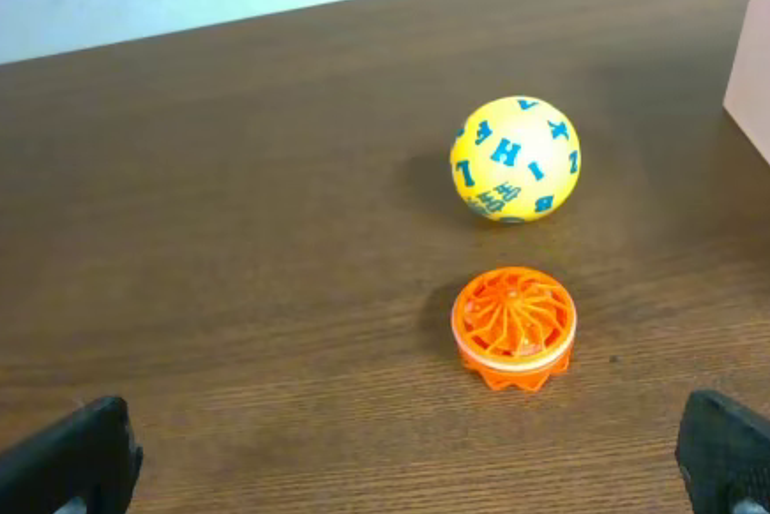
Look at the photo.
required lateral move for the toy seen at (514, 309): right
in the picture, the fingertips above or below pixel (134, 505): above
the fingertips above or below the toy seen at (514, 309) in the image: below
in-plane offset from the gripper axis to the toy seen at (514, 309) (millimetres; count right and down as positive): 43, 68
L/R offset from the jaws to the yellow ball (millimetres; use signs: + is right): 47
